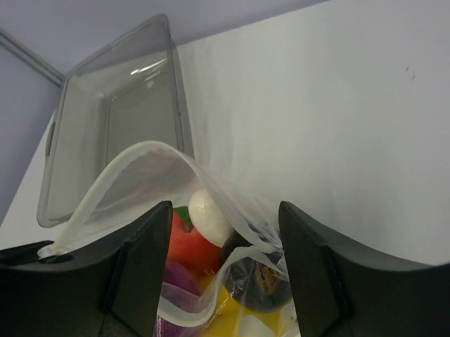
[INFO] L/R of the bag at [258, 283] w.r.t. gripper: right
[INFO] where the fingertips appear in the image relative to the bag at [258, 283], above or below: above
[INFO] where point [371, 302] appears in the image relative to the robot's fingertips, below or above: below
